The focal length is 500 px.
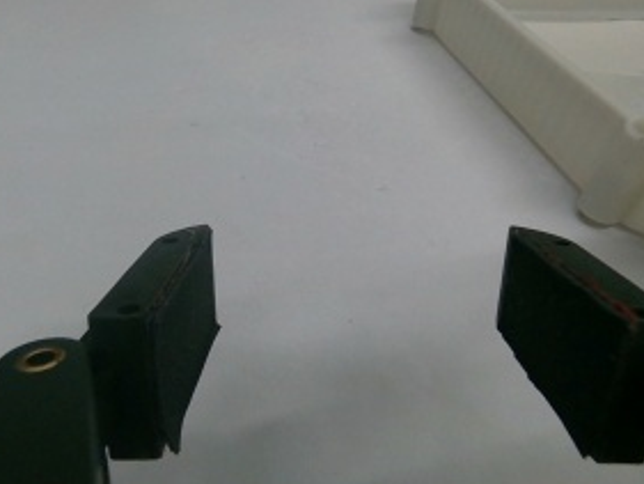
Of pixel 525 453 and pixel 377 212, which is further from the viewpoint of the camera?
pixel 377 212

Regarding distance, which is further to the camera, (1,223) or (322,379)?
(1,223)

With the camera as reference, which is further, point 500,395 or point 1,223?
point 1,223

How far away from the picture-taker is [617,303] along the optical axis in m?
0.07

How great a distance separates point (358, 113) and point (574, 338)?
163mm

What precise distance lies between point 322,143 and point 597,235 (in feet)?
0.36

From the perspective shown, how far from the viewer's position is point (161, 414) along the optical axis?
6.9cm

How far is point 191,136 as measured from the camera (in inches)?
7.80

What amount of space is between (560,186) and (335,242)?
0.10 meters

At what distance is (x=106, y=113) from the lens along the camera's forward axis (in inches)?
7.95

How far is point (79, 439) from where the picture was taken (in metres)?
0.05

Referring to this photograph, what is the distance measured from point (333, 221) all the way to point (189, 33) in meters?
0.15

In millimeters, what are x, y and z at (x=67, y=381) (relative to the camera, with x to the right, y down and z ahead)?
(-31, 17, 60)

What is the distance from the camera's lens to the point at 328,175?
0.19 m

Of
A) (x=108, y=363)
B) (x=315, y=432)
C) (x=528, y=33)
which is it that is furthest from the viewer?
(x=528, y=33)

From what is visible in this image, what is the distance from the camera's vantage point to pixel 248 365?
5.19 inches

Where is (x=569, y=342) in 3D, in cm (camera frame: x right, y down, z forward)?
(4.0, 1.6, 8.1)

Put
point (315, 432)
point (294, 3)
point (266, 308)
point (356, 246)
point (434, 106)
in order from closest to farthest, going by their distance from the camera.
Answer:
point (315, 432)
point (266, 308)
point (356, 246)
point (434, 106)
point (294, 3)

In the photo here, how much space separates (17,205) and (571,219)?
0.642 ft

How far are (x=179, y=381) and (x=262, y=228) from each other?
9.4 cm

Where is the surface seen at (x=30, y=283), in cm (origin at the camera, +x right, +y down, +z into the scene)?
(-8.4, 1.2, 14.1)

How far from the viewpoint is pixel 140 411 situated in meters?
0.07

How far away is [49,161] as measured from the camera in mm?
178
